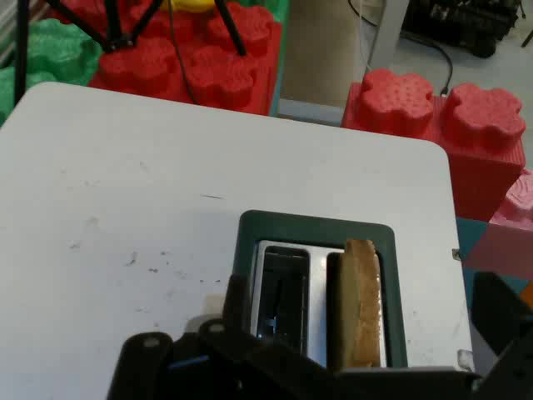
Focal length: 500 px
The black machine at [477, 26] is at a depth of 1834 mm.
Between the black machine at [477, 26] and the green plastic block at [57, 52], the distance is 1515 mm.
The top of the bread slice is 214 mm above the table.
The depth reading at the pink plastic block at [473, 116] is 828 mm.
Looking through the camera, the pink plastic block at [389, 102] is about 830 mm away.
